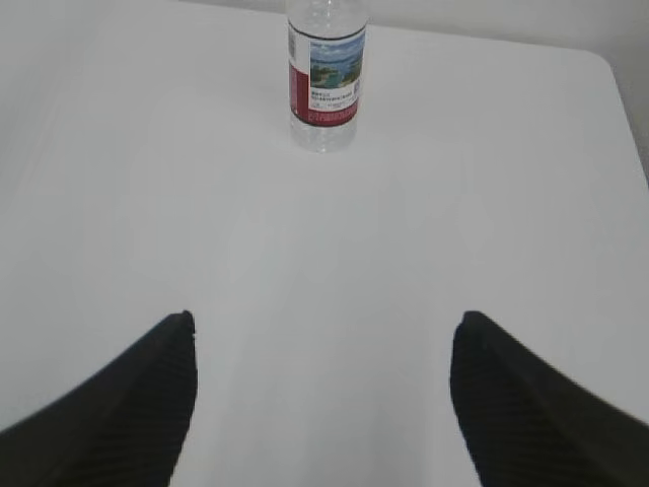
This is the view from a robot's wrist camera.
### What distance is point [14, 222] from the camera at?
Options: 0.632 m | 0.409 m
0.409 m

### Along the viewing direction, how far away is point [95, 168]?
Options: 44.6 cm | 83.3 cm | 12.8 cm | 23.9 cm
44.6 cm

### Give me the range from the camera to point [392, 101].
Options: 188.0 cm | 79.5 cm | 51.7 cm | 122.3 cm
51.7 cm

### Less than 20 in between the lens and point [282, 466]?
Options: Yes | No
Yes

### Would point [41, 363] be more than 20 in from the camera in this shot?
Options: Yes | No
No

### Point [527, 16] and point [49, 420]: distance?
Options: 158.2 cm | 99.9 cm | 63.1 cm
63.1 cm

